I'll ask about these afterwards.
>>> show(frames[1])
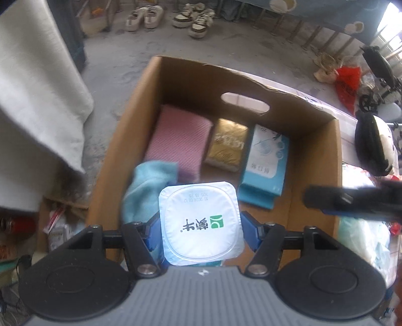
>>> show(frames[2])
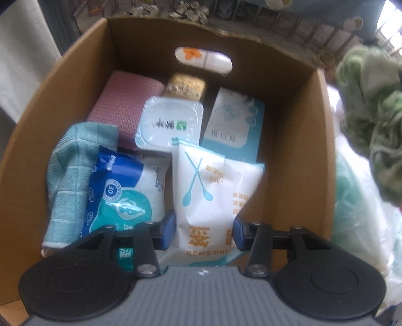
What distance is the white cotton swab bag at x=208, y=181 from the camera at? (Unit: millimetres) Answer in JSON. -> {"value_mm": 135}
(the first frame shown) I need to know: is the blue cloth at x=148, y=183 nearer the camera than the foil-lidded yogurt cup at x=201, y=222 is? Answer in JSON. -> {"value": false}
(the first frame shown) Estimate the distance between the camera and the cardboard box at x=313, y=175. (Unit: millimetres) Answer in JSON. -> {"value_mm": 249}
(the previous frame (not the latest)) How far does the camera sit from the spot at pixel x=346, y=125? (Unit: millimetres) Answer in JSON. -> {"value_mm": 367}
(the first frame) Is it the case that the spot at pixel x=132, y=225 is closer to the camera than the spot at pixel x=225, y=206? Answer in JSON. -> {"value": true}
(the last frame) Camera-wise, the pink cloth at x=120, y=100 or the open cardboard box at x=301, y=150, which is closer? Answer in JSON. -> {"value": "open cardboard box"}
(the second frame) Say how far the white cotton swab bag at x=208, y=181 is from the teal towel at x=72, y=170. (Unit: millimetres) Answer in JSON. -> {"value_mm": 139}
